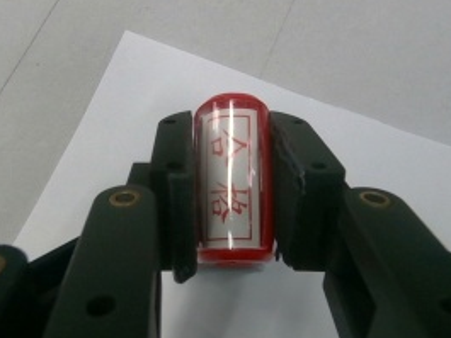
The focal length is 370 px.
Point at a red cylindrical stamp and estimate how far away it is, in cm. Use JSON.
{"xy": [232, 184], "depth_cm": 10.1}
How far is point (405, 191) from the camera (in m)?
0.133
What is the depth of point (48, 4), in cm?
15.4
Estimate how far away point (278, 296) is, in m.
0.124
